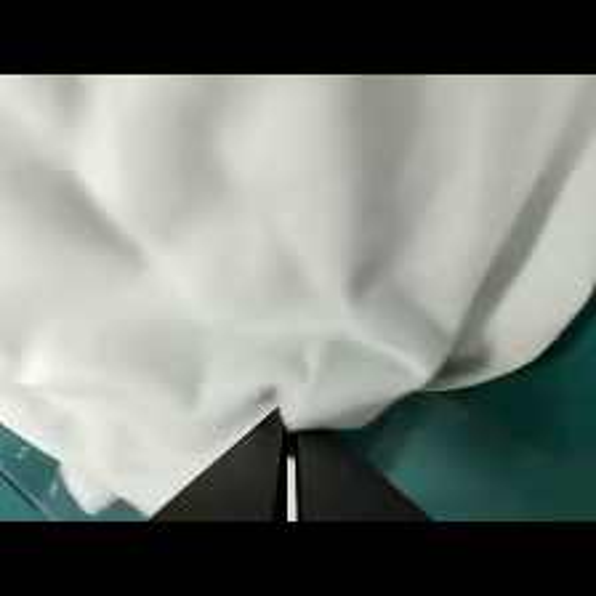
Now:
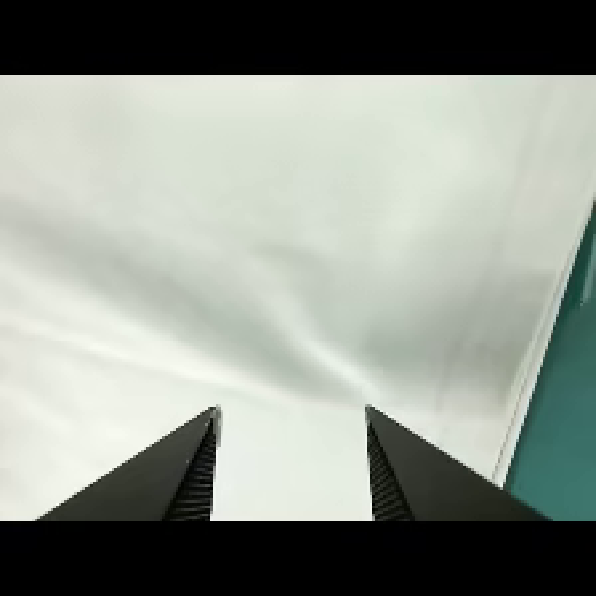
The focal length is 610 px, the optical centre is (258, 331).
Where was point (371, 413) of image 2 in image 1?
on the gripper
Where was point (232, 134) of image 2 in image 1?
out of view
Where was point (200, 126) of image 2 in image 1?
out of view
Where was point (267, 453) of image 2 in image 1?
out of view
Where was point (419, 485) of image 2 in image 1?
on the gripper
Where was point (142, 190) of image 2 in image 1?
out of view
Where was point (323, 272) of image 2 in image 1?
out of view
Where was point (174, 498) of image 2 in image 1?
on the gripper
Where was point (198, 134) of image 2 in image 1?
out of view
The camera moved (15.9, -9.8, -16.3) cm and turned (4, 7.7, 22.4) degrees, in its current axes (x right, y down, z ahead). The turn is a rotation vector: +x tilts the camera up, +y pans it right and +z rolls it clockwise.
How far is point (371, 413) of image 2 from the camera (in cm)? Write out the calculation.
Match in image 1: it moves with the camera, so can't triangulate
Depth by eye: about 16.1 cm
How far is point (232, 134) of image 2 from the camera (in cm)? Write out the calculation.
Match in image 1: out of view, so can't triangulate
Depth by eye: about 20.8 cm
